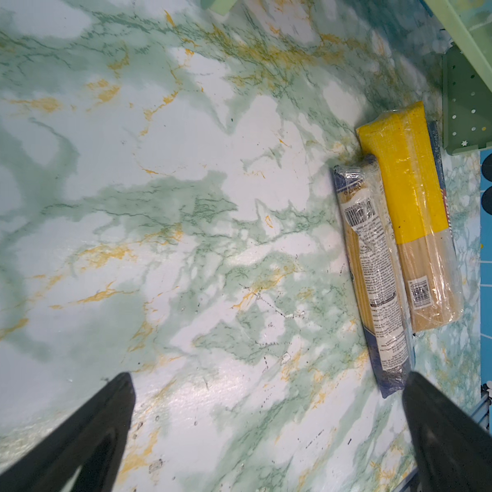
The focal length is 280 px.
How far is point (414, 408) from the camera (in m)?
0.087
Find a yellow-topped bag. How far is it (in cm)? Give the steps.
Pixel: (396, 137)
Endpoints: (388, 112), (448, 322)
Size in the image = sqrt((448 - 388)^2 + (322 - 112)^2) = 218 px
Actual size ≈ 25.7 cm
Depth = focal length * actual size / size in the image = 280 * 25.7 / 218 = 33.0 cm
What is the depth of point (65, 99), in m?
0.154
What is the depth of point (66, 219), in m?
0.153
